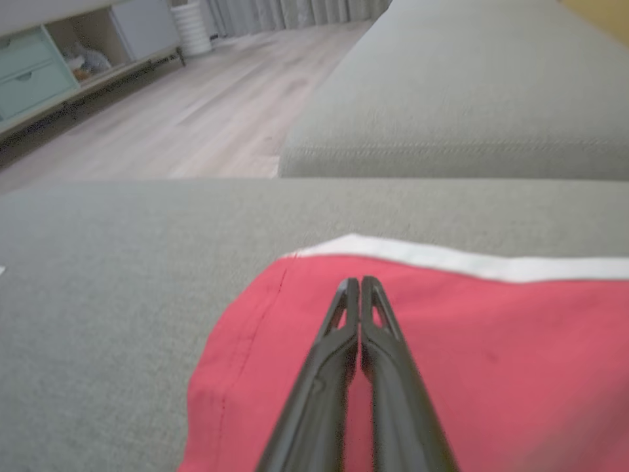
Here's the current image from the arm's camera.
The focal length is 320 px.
Relative to the camera, the low cabinet at (2,72) sits at a depth of 168.6 centimetres.
Relative to the camera, the surface at (4,202) sits at a depth of 39.9 centimetres.
Relative to the camera, the surface at (107,337) sits at a depth of 17.9 centimetres.
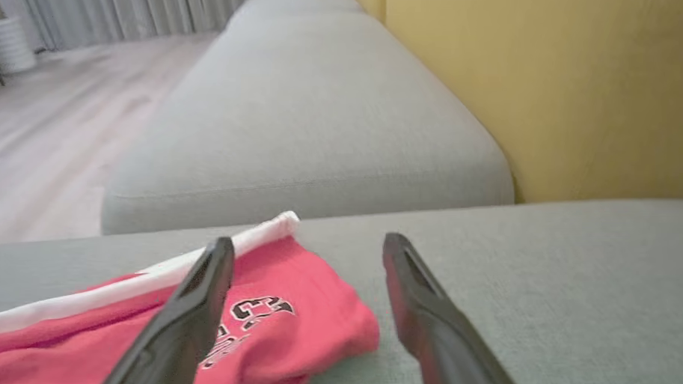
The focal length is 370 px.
Relative to the camera, the surface at (457,14) sits at a depth of 71.4 centimetres.
Relative to the camera, the surface at (476,94) sits at a depth of 63.5 centimetres.
Relative to the camera, the grey cushion at (608,307) sits at a depth of 23.2 centimetres.
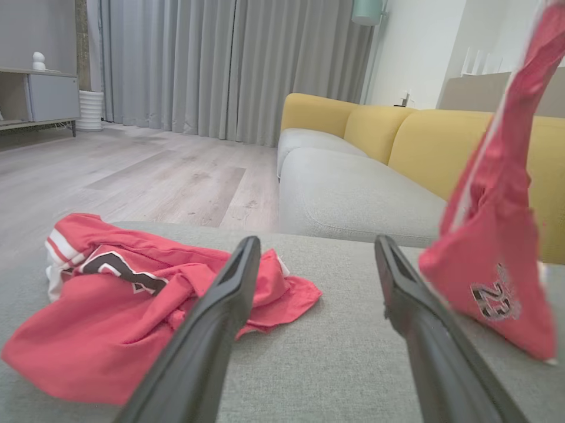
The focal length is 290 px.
Relative to the camera, the surface at (248,183) sits at a depth of 203.7 centimetres.
Relative to the camera, the surface at (381,351) sits at a depth of 24.2 centimetres.
Relative to the camera, the hanging red garment at (496,253) sits at a depth of 24.5 centimetres.
